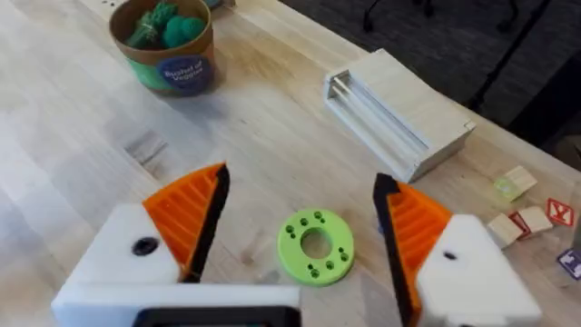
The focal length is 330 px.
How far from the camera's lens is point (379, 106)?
46.2 cm

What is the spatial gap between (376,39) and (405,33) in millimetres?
200

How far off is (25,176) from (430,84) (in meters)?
1.79

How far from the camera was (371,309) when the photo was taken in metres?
0.36

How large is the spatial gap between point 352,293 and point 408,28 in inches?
79.72

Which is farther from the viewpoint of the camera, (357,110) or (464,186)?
(357,110)

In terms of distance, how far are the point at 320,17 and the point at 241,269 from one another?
1978 mm

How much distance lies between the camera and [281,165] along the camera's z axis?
0.45 m

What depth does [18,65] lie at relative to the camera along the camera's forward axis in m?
0.54

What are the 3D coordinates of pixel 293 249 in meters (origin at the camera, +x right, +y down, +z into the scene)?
(-0.001, 0.102, 0.373)

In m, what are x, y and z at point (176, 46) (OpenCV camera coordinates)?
(-0.162, -0.154, 0.457)

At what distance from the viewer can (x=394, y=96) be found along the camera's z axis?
459 mm

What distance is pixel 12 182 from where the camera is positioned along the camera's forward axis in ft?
1.40

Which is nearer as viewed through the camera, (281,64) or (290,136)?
(290,136)

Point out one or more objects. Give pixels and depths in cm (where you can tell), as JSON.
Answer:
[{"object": "flat green ring", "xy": [316, 245]}, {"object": "bucket", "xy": [163, 41], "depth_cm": 47.4}]

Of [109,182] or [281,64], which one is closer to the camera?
[109,182]

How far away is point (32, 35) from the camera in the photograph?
577 mm

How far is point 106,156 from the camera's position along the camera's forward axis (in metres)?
0.45
